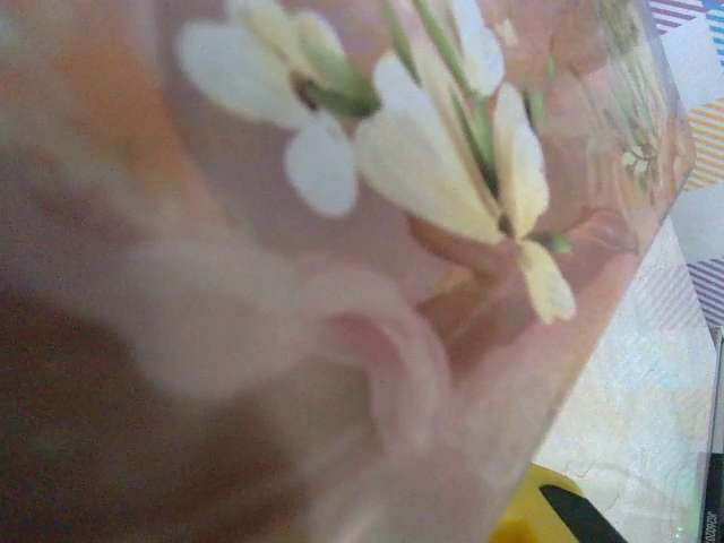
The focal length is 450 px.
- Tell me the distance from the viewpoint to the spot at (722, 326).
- 55.1 cm
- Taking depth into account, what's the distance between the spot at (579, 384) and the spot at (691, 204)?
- 42.5 cm
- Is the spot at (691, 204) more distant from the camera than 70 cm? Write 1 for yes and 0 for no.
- 0
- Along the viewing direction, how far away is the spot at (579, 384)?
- 23.9 cm
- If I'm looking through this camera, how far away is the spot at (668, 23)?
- 48.0 cm
